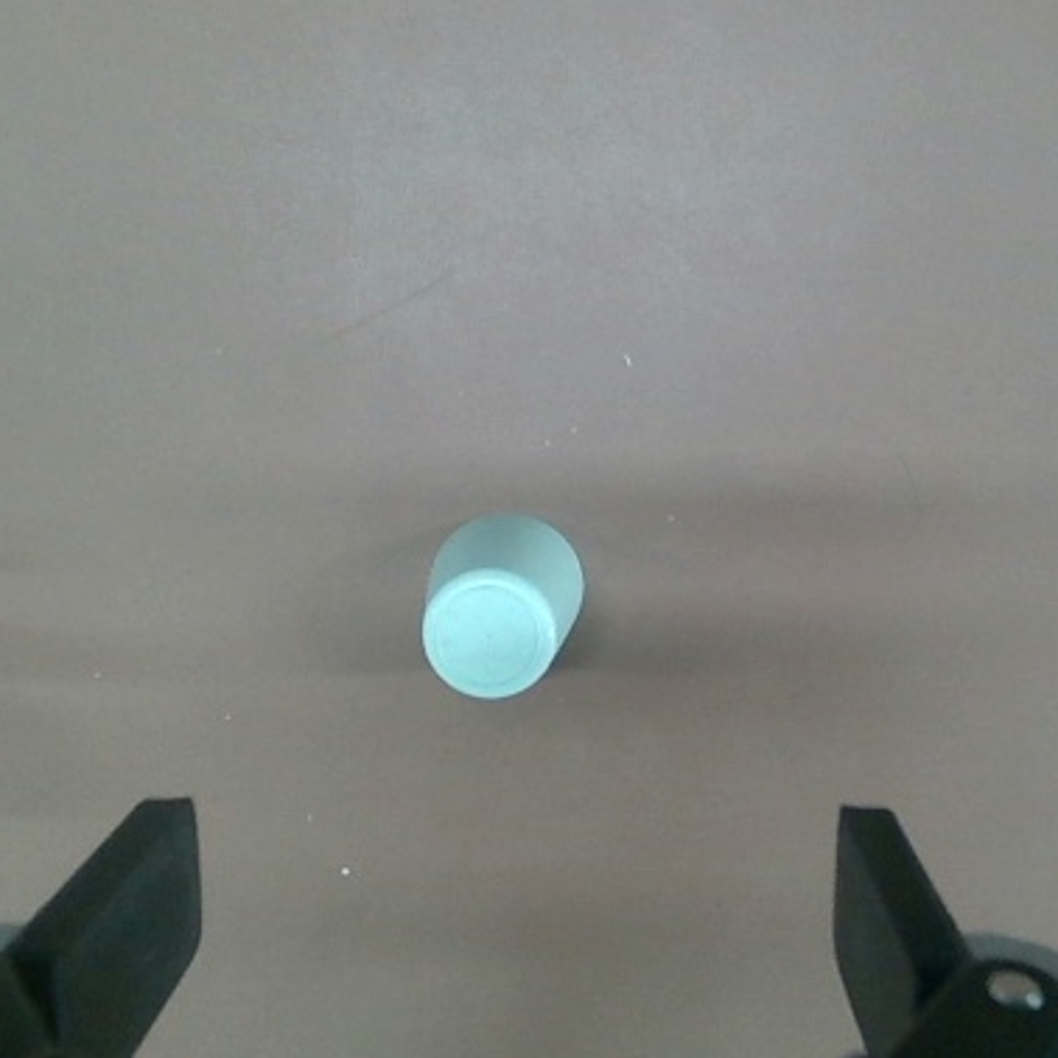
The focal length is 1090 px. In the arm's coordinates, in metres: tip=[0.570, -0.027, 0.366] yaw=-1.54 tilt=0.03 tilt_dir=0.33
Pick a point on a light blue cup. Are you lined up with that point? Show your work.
Light blue cup: pixel (502, 600)
Spot straight below the gripper: (578, 496)
Gap right in the picture: about -0.030 m
Gap up in the picture: about -0.031 m
Picture right, in the arm's axes = (cos(yaw), sin(yaw)) = (cos(-1.54), sin(-1.54)) = (0.031, -1.000)
Picture up, in the arm's axes = (-sin(yaw), cos(yaw)) = (1.000, 0.031)
Move = gap right * picture right + gap up * picture up = -0.030 * (0.031, -1.000) + (-0.031) * (1.000, 0.031) = (-0.032, 0.029) m
Target = tip + move = (0.570, -0.027) + (-0.032, 0.029) = (0.538, 0.002) m
Length of the move = sqrt((-0.032)^2 + 0.029^2) = 0.043 m
Lined up (within 0.02 m)? 0.043 >= 0.02, so no
